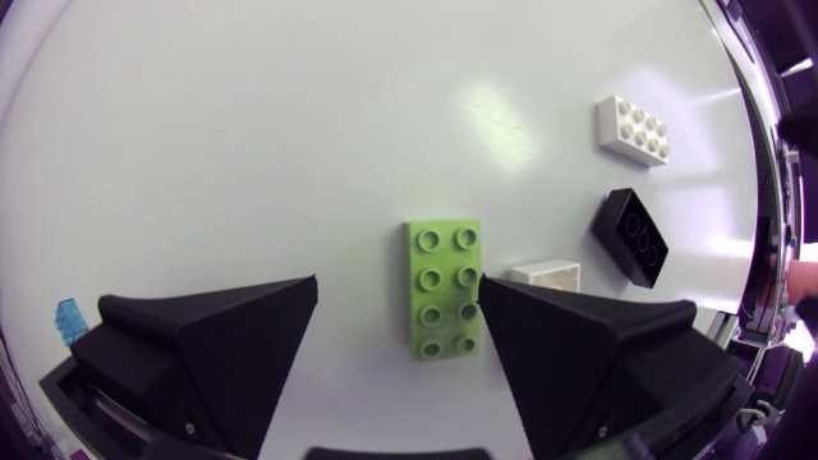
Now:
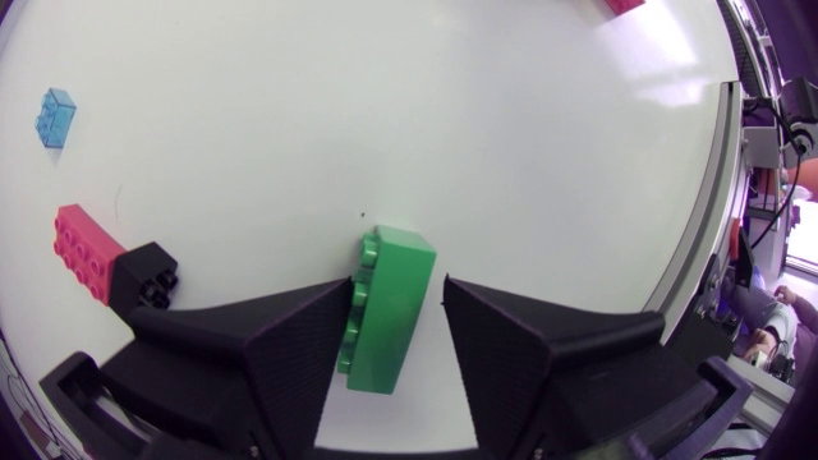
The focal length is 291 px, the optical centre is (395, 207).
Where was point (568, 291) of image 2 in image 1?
out of view
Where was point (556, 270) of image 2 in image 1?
out of view
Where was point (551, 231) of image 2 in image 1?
out of view
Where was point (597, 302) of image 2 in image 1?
out of view
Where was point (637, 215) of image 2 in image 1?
out of view
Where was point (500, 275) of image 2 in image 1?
out of view
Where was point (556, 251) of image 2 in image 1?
out of view
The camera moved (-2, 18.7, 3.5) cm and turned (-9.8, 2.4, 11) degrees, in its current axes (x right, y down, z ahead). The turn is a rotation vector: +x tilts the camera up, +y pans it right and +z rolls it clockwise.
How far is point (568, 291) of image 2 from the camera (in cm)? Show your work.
In image 1: out of view, so can't triangulate
Depth by eye ≈ 14.1 cm
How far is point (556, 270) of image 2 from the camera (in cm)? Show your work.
In image 1: out of view, so can't triangulate
Depth by eye ≈ 13.7 cm
